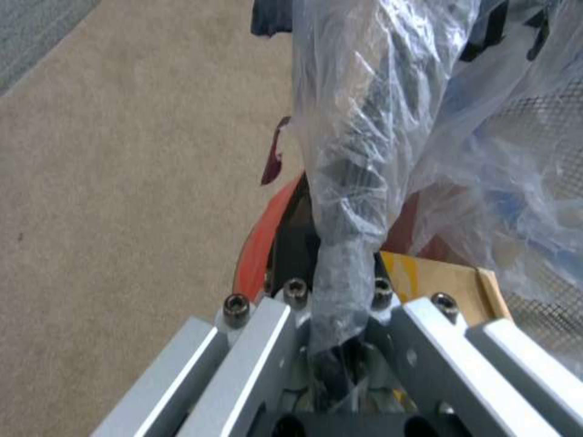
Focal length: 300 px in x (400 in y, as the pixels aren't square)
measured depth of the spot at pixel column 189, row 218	529 millimetres
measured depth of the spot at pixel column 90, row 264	439 millimetres
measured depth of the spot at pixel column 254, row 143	671 millimetres
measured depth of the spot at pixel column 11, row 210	440 millimetres
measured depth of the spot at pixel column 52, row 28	646 millimetres
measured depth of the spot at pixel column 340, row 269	90 millimetres
